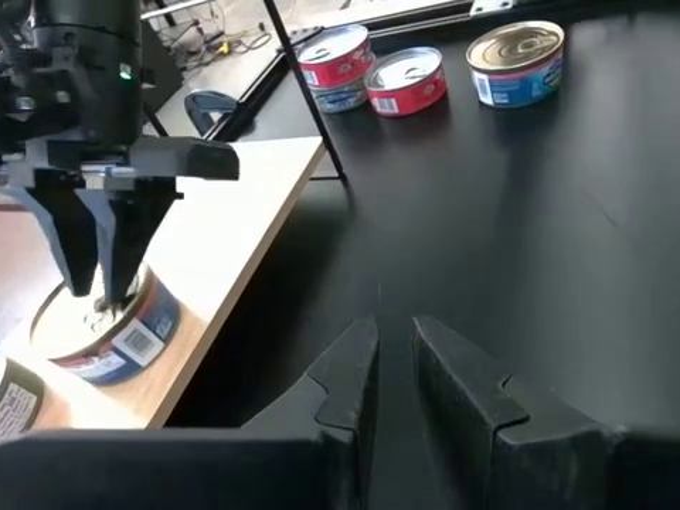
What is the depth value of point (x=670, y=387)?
Looks like 8.8 in.
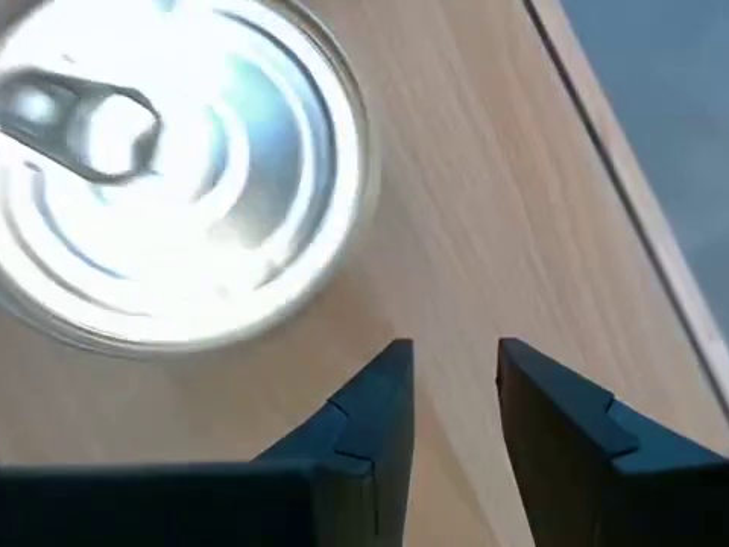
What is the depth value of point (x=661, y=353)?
Looks like 5.7 in.
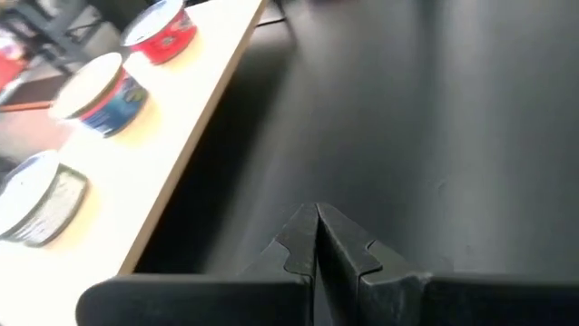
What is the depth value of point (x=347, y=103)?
Looks like 10.4 in.
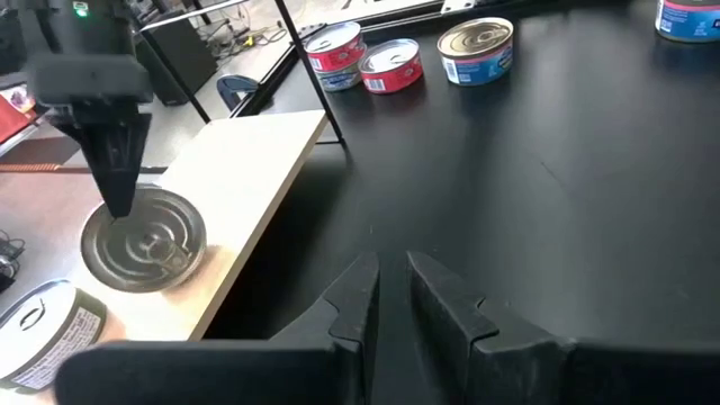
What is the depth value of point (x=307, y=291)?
Looks like 12.5 in.
